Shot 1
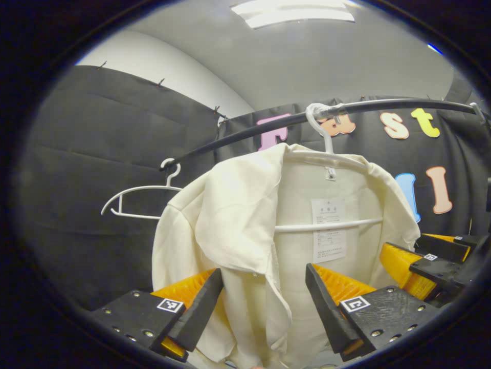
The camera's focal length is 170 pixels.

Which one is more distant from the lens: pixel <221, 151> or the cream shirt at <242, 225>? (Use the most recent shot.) Pixel <221, 151>
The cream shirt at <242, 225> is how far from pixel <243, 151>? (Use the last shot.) 111.8cm
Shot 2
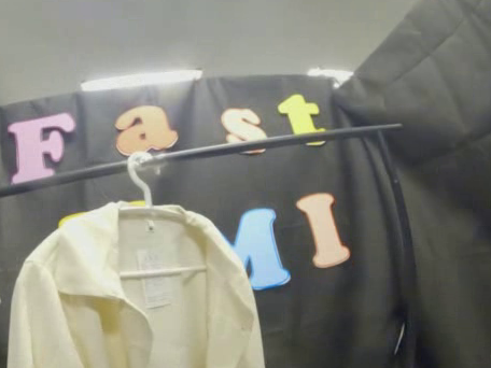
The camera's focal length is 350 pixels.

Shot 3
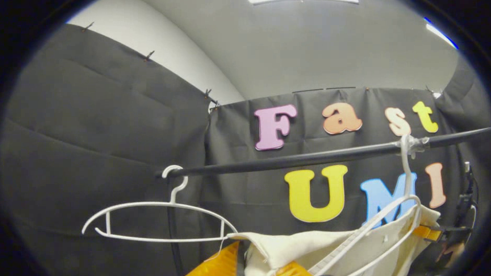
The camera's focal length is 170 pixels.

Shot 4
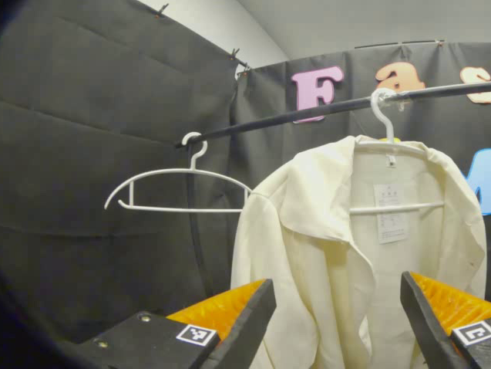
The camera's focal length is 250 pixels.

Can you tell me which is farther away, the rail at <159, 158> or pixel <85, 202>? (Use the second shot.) Pixel <85, 202>
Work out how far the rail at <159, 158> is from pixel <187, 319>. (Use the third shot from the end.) 30.2cm
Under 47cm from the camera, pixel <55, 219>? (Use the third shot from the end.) No
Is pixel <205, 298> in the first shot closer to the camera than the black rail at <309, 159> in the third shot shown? Yes
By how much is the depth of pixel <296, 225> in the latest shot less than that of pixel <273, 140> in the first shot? 82.9cm
